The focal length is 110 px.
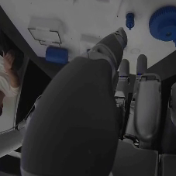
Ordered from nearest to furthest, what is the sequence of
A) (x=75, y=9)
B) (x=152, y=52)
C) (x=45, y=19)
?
(x=75, y=9) < (x=45, y=19) < (x=152, y=52)

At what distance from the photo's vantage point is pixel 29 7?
6.36 inches

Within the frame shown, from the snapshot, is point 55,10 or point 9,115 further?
point 9,115

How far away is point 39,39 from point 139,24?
8.42 inches

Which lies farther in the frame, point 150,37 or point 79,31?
point 79,31

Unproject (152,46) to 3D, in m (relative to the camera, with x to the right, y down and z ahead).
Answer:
(0.142, -0.074, 0.200)

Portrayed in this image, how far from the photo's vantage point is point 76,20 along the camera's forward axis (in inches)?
7.17

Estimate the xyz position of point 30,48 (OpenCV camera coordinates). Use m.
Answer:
(-0.206, -0.107, 0.340)

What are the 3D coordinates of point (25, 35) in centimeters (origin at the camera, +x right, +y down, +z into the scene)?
(-17.8, -11.2, 25.6)

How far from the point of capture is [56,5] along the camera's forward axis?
15.1 centimetres

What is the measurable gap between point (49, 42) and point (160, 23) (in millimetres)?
249

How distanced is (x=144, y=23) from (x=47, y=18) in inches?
7.16

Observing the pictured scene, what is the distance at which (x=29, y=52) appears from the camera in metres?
0.377

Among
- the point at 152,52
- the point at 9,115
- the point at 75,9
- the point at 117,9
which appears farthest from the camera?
the point at 9,115

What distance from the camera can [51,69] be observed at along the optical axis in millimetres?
547

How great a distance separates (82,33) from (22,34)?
17.7cm

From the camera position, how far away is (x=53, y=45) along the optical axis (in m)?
0.270

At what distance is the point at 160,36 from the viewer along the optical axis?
0.137 meters

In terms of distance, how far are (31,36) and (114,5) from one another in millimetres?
234

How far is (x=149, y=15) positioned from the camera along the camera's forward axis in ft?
0.433

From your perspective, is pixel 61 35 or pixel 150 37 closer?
pixel 150 37

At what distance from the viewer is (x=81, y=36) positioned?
217mm

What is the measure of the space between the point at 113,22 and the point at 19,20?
0.680ft
